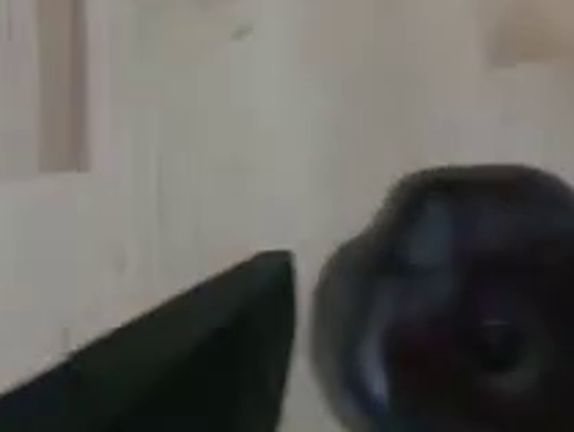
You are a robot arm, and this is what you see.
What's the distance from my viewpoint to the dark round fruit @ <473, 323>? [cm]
13.6 cm

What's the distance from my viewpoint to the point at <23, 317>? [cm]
20.1 cm

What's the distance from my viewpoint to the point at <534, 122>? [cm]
18.8 cm

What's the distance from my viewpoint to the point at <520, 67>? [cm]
19.1 cm

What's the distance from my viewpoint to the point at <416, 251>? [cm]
14.2 cm

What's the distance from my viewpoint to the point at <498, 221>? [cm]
14.2 cm

